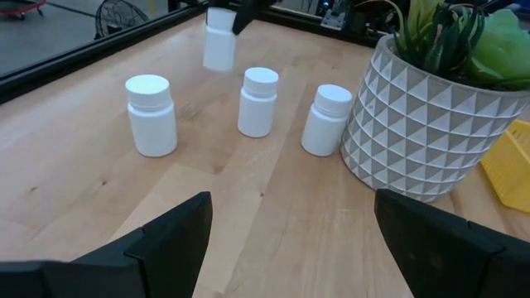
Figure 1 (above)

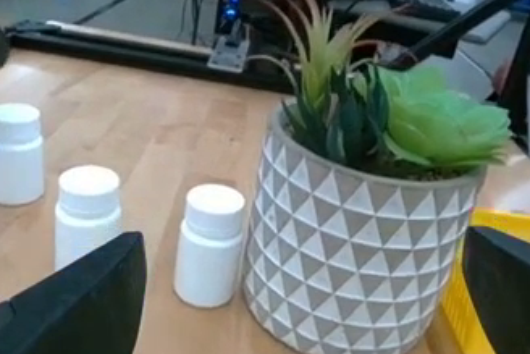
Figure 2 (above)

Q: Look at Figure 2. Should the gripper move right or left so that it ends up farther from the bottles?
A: right
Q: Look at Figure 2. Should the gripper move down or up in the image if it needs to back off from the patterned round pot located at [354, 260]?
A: up
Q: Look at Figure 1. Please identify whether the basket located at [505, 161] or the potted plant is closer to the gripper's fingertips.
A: the potted plant
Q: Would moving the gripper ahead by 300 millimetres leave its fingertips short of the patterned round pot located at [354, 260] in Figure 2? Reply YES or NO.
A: NO
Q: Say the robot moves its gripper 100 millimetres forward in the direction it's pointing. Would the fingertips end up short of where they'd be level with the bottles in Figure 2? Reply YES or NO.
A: YES
